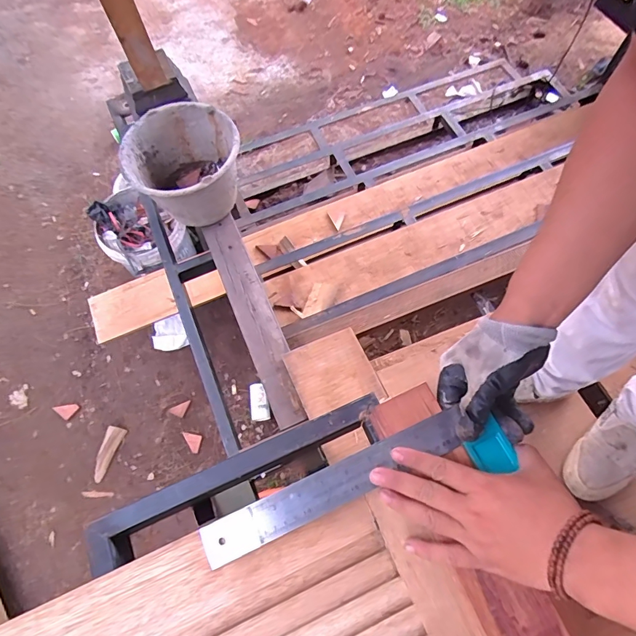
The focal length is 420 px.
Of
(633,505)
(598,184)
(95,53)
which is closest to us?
(598,184)

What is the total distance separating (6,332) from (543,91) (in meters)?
2.621

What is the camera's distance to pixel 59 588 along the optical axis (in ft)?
4.335

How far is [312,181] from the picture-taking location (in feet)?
6.359

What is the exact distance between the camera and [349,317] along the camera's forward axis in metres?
1.135

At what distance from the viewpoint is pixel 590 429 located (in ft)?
2.898

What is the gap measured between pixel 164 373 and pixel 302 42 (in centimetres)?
195.8

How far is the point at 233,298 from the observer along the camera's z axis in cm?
104.3

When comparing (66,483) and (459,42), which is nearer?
(66,483)

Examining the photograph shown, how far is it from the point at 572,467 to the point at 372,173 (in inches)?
48.65

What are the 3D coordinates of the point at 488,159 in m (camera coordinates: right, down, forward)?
(0.673, -0.627, 1.644)

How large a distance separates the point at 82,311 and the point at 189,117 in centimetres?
99.4

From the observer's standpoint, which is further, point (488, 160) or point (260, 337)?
point (488, 160)

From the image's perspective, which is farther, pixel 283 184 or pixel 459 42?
pixel 459 42

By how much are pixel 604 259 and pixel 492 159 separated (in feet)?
4.778

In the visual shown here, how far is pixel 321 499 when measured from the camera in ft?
1.306

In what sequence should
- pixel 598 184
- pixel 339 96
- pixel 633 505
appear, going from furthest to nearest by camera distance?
pixel 339 96 → pixel 633 505 → pixel 598 184

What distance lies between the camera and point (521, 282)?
38.9cm

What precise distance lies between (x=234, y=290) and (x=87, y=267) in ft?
3.185

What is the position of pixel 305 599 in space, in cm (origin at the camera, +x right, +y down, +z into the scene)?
(-1.2, 26.2, 38.8)

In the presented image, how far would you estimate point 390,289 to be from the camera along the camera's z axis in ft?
3.881

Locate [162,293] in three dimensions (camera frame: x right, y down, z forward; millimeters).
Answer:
(-531, -83, 1427)

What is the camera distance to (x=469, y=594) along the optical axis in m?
0.365
